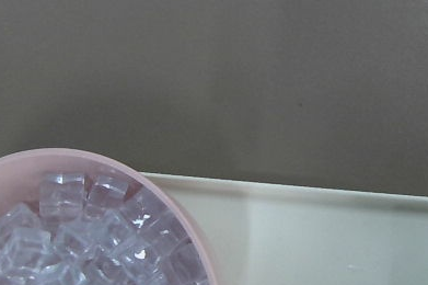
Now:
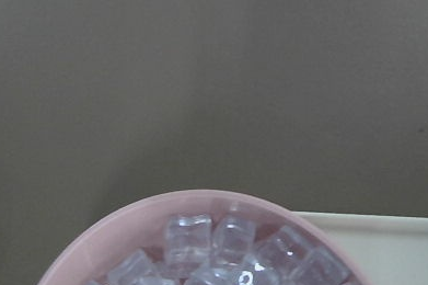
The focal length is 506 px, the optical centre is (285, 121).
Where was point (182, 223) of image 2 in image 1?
[58, 180]
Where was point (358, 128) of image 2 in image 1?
[245, 101]
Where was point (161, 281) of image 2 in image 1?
[39, 232]
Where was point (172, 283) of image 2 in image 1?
[49, 235]
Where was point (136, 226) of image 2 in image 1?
[11, 180]
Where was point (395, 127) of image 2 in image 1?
[278, 101]
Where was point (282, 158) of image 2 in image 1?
[175, 126]
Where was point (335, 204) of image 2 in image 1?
[218, 170]
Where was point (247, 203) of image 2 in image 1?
[99, 162]
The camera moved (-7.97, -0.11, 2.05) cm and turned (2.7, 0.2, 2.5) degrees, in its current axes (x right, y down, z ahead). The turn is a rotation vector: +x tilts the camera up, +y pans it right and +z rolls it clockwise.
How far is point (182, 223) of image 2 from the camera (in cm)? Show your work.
Same point in image 1: (58, 180)
Lens distortion: small
Corrected for the turn = (58, 180) rotated by (-2.7, -0.2, -2.5) degrees = (58, 214)
Parallax in x = 58 - 182 = -124 px
Pixels from centre = 58 - 285 = -227 px
Depth = (focal length * move right - pixels from centre * move ahead) / parallax = (506 * (-7.97) - (-227) * 2.05) / (-124) = (-4032.82 - (-465.35)) / (-124) = -3567.47 / (-124) = 28.8 cm
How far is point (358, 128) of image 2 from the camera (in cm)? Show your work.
Same point in image 1: (245, 101)
Lens distortion: small
Corrected for the turn = (245, 101) rotated by (-2.7, -0.2, -2.5) degrees = (243, 127)
Parallax in x = 243 - 358 = -115 px
Pixels from centre = 243 - 285 = -42 px
Depth = (focal length * move right - pixels from centre * move ahead) / parallax = (506 * (-7.97) - (-42) * 2.05) / (-115) = (-4032.82 - (-86.1)) / (-115) = -3946.72 / (-115) = 34.3 cm
